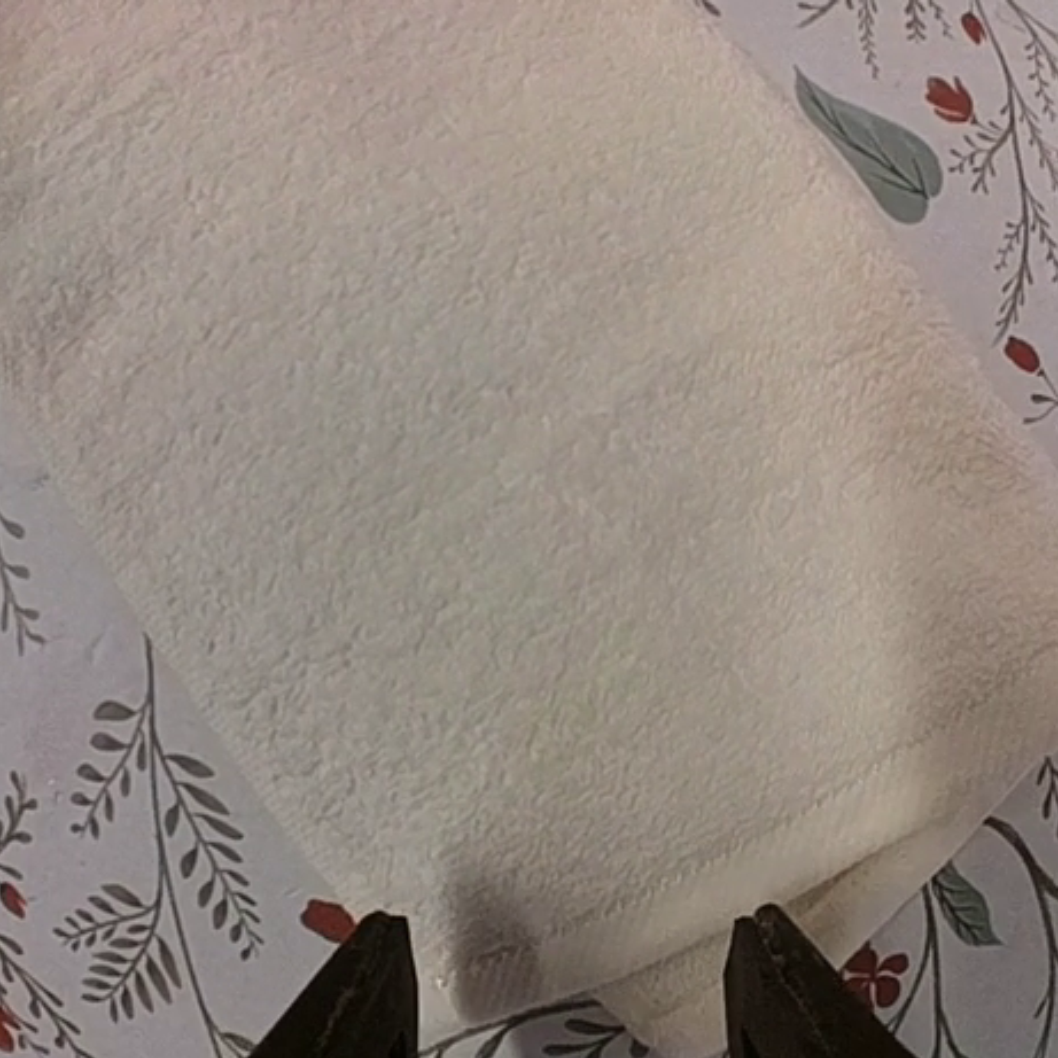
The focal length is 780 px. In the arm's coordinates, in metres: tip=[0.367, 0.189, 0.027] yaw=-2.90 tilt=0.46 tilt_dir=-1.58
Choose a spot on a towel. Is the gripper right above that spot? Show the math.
Towel: pixel (499, 400)
Going straight down, the gripper lands at: (557, 897)
Gap right in the image ≈ -0.007 m
Gap up in the image ≈ 0.074 m
Image right, in the arm's axes = (cos(yaw), sin(yaw)) = (cos(-2.90), sin(-2.90)) = (-0.971, -0.239)
Image up, in the arm's axes = (-sin(yaw), cos(yaw)) = (0.239, -0.971)
Move = gap right * image right + gap up * image up = -0.007 * (-0.971, -0.239) + 0.074 * (0.239, -0.971) = (0.024, -0.070) m
Goal = tip + move = (0.367, 0.189) + (0.024, -0.070) = (0.391, 0.119) m
Distance to move = sqrt(0.024^2 + (-0.070)^2) = 0.074 m
Lined up (within 0.02 m)? 0.074 >= 0.02, so no
